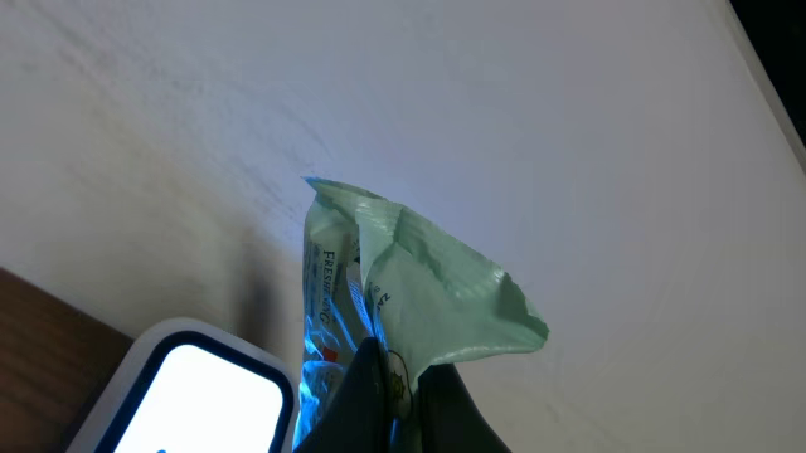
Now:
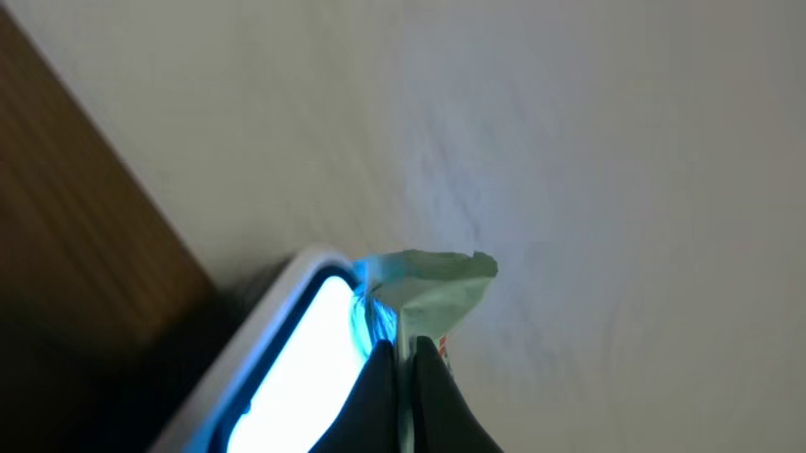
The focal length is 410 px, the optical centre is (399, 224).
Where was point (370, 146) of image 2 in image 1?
[202, 207]
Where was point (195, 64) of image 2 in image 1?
[24, 190]
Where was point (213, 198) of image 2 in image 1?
[101, 286]
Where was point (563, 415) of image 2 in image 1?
[480, 362]
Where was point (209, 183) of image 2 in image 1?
[91, 276]
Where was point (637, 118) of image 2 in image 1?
[419, 107]
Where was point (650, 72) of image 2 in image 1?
[410, 64]
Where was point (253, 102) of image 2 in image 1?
[88, 204]
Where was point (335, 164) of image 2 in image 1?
[182, 230]
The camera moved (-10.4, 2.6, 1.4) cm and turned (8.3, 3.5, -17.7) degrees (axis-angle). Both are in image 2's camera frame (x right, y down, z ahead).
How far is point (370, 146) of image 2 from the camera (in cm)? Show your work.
In image 1: (202, 207)
Lens distortion: small
Corrected for the turn = (202, 207) rotated by (-8.3, -3.5, 17.7) degrees = (178, 201)
Disparity in x = 178 - 370 = -192 px
Pixels from centre = 178 - 399 = -221 px
Depth = (focal length × move right - pixels from centre × move ahead) / disparity = (410 × (-10.4) - (-221) × 1.4) / (-192) = (-4264 - (-309.4)) / (-192) = -3954.6 / (-192) = 20.6 cm
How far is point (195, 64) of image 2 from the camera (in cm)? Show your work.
In image 1: (24, 190)
Lens distortion: small
Corrected for the turn = (24, 190) rotated by (-8.3, -3.5, 17.7) degrees = (5, 128)
Disparity in x = 5 - 195 = -190 px
Pixels from centre = 5 - 399 = -394 px
Depth = (focal length × move right - pixels from centre × move ahead) / disparity = (410 × (-10.4) - (-394) × 1.4) / (-190) = (-4264 - (-551.6)) / (-190) = -3712.4 / (-190) = 19.5 cm
